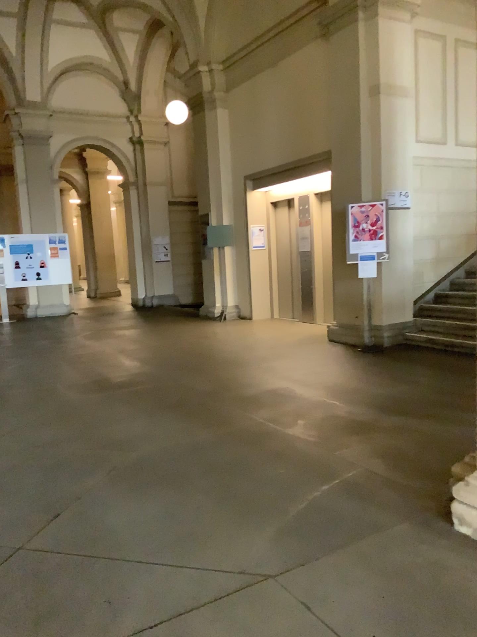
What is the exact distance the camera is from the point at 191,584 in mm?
2039

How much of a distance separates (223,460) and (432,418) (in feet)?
5.16

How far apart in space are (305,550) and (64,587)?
0.98 meters

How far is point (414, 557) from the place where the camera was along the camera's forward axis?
213cm

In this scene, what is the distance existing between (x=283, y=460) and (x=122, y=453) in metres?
1.05

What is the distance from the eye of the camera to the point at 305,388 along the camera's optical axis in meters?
4.73

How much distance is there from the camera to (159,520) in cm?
254

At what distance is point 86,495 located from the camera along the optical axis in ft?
9.29

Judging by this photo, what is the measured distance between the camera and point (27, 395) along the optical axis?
16.1ft

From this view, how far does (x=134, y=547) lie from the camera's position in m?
2.31

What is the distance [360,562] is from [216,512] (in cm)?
76

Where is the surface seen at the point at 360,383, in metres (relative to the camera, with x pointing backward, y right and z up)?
(-4.79, 1.11, -0.65)

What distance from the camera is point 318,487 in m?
2.80

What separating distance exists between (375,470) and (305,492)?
48cm

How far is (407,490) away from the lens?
2705 millimetres

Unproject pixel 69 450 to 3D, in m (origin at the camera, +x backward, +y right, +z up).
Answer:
(-3.51, -1.12, -0.92)

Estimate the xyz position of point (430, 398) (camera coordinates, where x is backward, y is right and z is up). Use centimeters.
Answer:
(-422, 154, -69)
